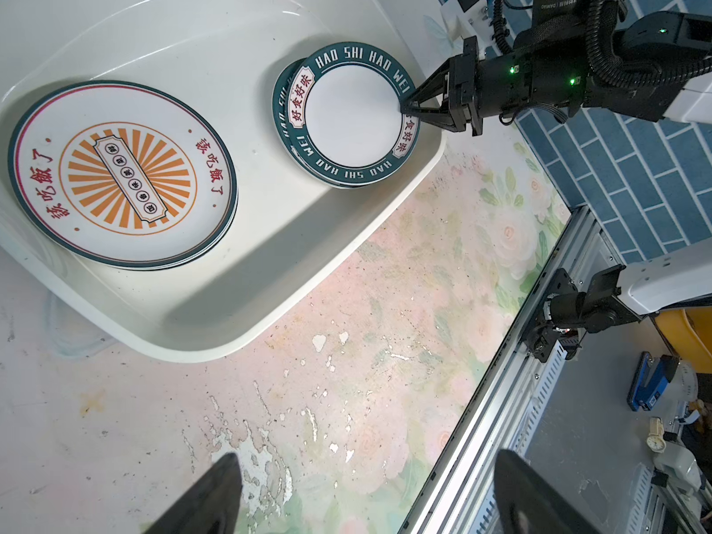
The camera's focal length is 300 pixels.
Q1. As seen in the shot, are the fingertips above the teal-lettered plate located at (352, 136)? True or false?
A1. false

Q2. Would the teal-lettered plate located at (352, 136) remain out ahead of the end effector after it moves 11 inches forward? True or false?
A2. true

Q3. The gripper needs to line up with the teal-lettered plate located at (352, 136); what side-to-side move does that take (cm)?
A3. left by 1.4 centimeters

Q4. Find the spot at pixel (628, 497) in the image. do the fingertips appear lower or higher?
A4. higher

